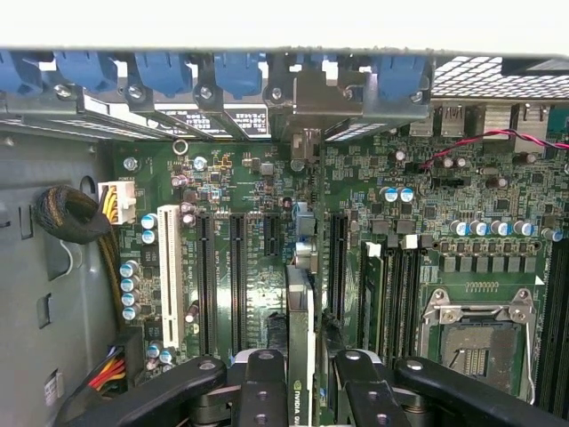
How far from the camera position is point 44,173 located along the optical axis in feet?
0.520

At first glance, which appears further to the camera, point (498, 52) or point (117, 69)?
point (117, 69)

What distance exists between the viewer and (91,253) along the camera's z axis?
0.654ft

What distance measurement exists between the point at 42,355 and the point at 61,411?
1.25 inches

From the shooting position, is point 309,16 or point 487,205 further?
point 487,205

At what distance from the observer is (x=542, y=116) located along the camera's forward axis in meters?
0.182

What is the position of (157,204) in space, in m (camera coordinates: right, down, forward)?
(-0.077, -0.008, 0.213)

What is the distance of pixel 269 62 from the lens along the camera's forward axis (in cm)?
9.9

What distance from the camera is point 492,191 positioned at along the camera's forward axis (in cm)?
21.7

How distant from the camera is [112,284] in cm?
21.5

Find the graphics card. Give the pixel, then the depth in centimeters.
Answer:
(300, 329), 13.9 centimeters

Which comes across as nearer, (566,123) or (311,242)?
(311,242)

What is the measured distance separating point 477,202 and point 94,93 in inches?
8.38

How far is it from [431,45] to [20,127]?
0.142 m

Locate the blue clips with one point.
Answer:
(239, 71)

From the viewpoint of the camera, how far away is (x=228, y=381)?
0.321ft

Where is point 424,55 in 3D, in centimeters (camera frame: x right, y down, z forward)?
(2.6, -3.0, 6.4)

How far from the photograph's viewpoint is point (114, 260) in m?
0.213

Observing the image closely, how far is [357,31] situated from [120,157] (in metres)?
0.184
